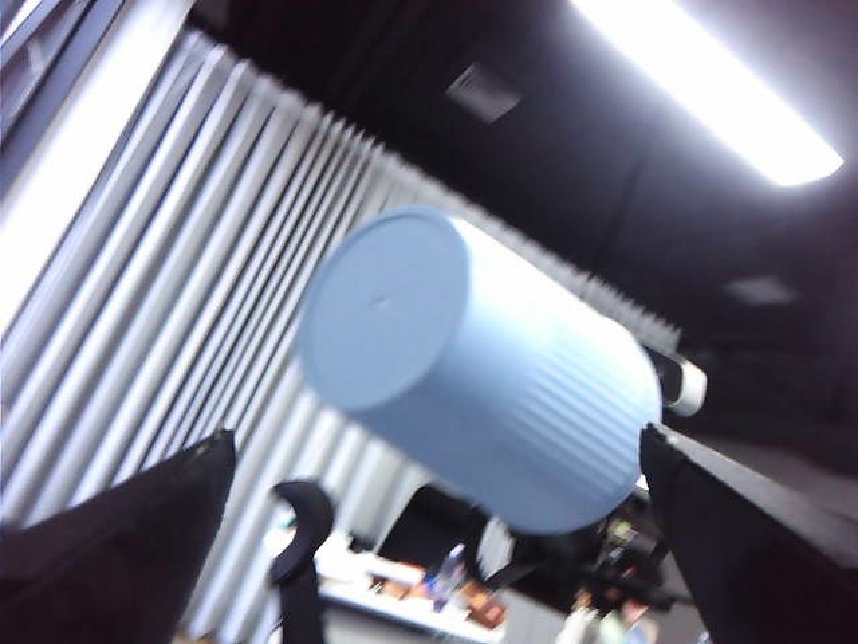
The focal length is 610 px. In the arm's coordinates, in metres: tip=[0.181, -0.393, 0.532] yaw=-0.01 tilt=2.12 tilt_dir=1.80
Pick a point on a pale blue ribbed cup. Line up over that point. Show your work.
Pale blue ribbed cup: at (457, 374)
Going straight down, the gripper lands at: (438, 445)
Gap right in the picture ≈ -0.002 m
Gap up in the picture ≈ 0.002 m
Picture right, in the arm's axes = (cos(yaw), sin(yaw)) = (cos(-0.01), sin(-0.01)) = (1.000, -0.010)
Picture up, in the arm's axes = (-sin(yaw), cos(yaw)) = (0.010, 1.000)
Move = gap right × picture right + gap up × picture up = -0.002 × (1.000, -0.010) + 0.002 × (0.010, 1.000) = (-0.002, 0.002) m
Target = tip + move = (0.181, -0.393) + (-0.002, 0.002) = (0.179, -0.391) m
Length of the move = √((-0.002)² + 0.002²) = 0.003 m
Lined up before moving (within 0.02 m)? 0.003 < 0.02, so yes
